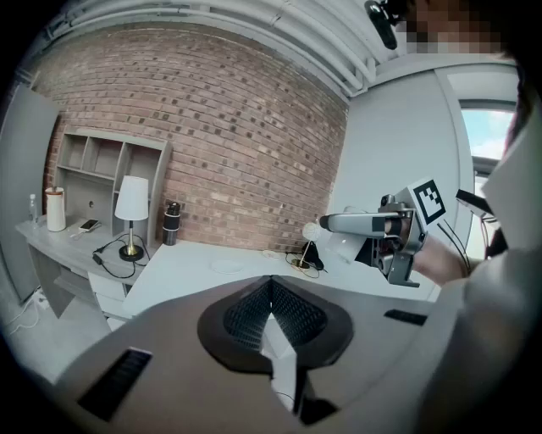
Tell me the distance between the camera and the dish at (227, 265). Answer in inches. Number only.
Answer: 26.6
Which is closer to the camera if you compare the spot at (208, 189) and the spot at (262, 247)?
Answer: spot at (208, 189)
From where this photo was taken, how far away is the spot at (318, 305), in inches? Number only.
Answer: 2.4
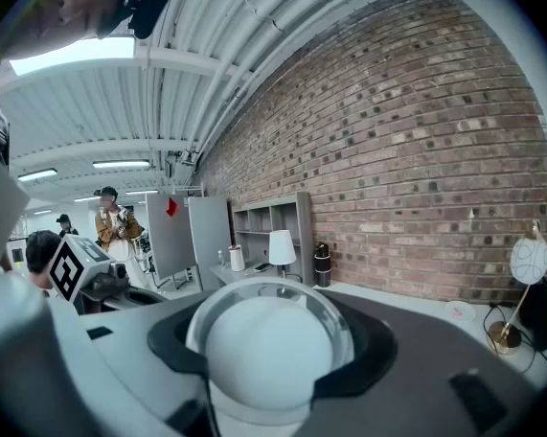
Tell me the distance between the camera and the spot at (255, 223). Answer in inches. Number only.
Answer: 51.5
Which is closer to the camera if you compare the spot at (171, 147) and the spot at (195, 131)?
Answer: spot at (195, 131)
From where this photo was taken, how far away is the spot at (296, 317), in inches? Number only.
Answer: 3.7
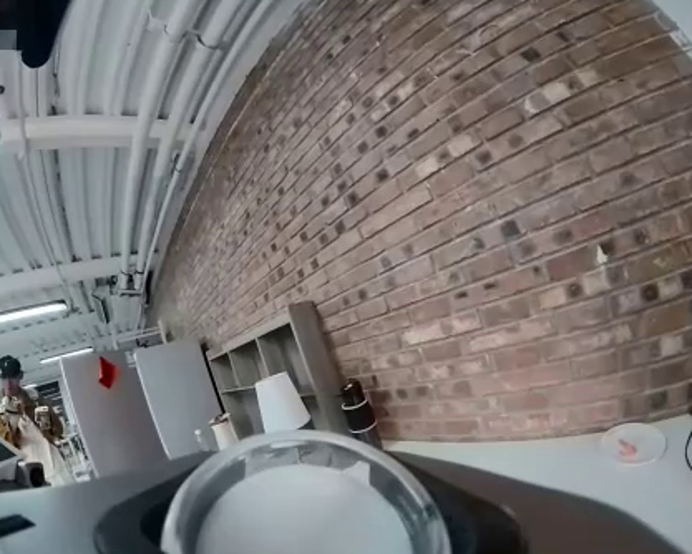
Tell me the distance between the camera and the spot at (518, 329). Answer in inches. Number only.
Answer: 21.8
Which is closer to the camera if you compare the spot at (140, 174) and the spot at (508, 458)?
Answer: spot at (508, 458)
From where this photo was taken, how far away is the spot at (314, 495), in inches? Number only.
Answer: 3.2
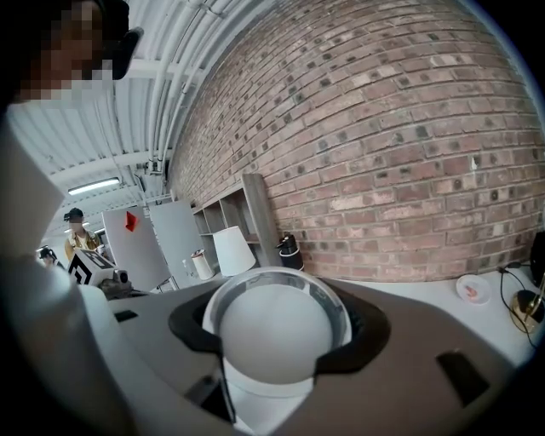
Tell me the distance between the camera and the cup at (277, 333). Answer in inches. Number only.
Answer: 3.0
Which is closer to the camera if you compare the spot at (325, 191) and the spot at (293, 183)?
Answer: spot at (325, 191)
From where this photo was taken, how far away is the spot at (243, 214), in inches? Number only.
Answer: 32.2
